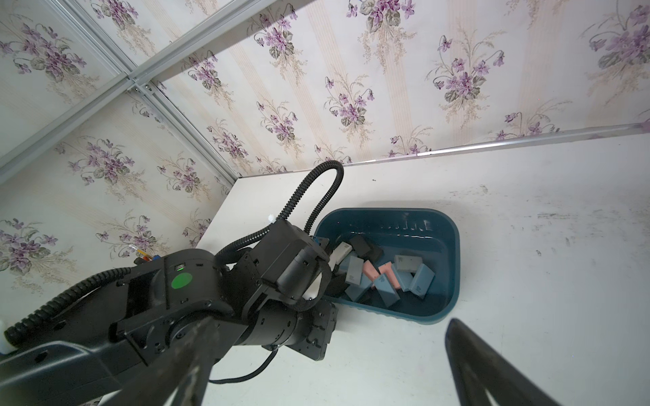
The distance from the camera to the surface at <356, 322> is 37.9 cm.
Between the surface at <177, 348> and the surface at <186, 180>, the one that comes first in depth is the surface at <177, 348>.
A string stretched from the surface at <356, 322> to the surface at <97, 390> would measure 31.1 cm.
